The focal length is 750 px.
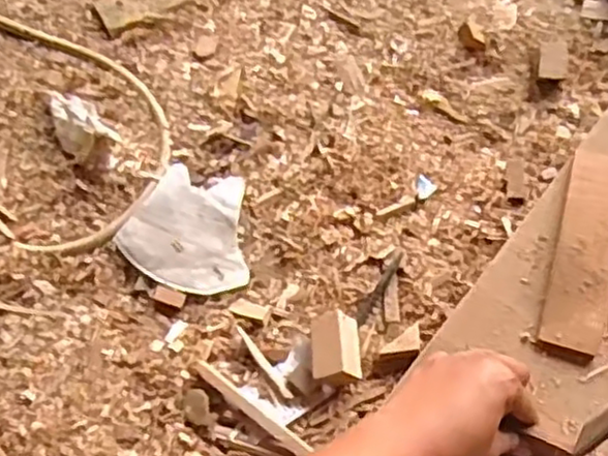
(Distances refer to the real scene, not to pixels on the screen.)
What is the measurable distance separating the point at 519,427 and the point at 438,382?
0.265 feet

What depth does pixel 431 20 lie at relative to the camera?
0.811 meters

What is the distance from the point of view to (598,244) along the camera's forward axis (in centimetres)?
61.6

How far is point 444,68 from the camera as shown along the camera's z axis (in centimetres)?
78.7

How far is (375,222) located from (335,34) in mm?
219

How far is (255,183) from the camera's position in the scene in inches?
28.27

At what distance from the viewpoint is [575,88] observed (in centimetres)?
76.7

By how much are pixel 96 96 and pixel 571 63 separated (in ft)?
1.591

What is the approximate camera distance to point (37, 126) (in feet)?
2.467

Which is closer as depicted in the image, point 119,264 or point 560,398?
point 560,398

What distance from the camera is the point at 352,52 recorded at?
31.00 inches

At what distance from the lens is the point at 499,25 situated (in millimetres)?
804

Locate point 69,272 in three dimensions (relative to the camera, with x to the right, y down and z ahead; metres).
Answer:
(-0.206, 0.041, 0.684)

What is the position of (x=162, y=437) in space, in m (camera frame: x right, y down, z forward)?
(-0.116, 0.177, 0.624)

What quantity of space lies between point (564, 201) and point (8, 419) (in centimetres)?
50.4

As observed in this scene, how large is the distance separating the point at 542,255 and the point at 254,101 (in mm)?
315

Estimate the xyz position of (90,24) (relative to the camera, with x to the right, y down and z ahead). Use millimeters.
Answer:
(-214, -205, 800)

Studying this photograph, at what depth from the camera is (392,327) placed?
656 millimetres

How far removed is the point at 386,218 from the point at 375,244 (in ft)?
0.099
